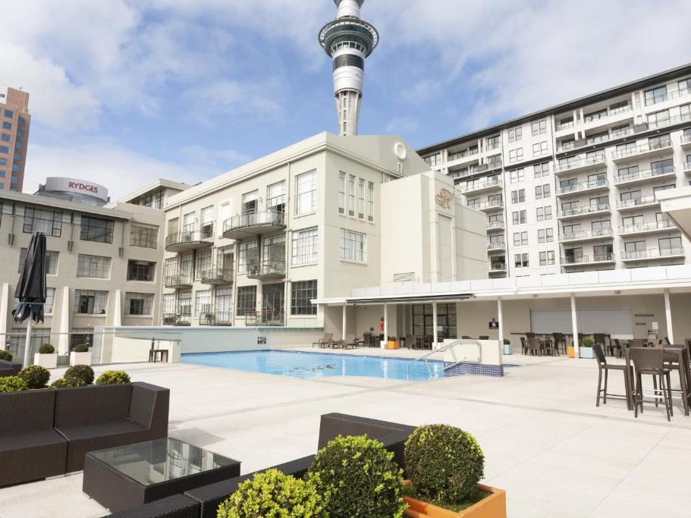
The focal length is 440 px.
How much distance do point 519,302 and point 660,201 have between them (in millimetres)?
20711

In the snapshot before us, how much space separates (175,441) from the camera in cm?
409

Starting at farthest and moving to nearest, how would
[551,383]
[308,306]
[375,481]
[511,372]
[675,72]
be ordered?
[675,72]
[308,306]
[511,372]
[551,383]
[375,481]

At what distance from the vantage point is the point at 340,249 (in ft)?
94.7

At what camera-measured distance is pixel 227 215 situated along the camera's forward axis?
118 feet

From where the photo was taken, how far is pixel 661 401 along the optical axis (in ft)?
25.5

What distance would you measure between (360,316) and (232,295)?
10769 millimetres

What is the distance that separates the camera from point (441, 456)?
271 centimetres

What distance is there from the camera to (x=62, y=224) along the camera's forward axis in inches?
1405

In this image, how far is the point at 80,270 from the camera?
35834 millimetres

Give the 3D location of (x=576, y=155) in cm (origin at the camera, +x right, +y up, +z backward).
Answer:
(2368, 1056, -4511)

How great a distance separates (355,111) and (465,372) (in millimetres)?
45943

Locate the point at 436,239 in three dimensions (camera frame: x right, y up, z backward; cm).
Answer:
(629, 137, -3050)

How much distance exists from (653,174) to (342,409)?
43.6m

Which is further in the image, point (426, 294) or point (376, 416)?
point (426, 294)

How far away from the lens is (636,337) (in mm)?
22793

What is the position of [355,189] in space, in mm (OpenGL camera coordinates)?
(688, 4756, -30494)

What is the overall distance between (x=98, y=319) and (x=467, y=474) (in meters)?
39.9

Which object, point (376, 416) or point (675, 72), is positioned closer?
point (376, 416)

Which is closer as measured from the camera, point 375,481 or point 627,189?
point 375,481

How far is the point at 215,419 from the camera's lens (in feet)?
22.1

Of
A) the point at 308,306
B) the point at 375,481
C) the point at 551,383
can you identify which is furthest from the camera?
the point at 308,306

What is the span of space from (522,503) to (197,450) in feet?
8.85
